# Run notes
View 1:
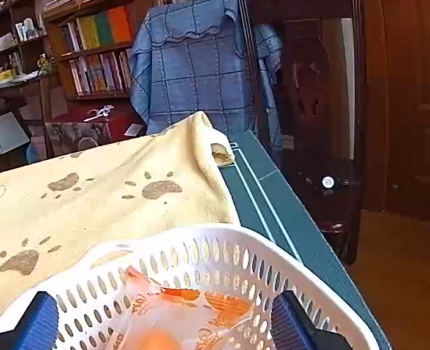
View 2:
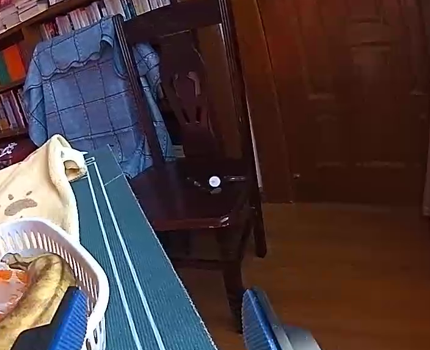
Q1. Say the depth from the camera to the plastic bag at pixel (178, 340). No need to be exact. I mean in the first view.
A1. 18cm

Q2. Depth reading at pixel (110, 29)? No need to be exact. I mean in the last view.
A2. 117cm

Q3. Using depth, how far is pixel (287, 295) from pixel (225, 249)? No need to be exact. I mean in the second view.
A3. 33cm

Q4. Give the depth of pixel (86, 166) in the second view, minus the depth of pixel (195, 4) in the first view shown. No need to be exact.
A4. -73cm

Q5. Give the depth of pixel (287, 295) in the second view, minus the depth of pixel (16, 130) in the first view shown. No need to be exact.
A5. -185cm

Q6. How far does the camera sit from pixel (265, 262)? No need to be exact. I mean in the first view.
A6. 21cm

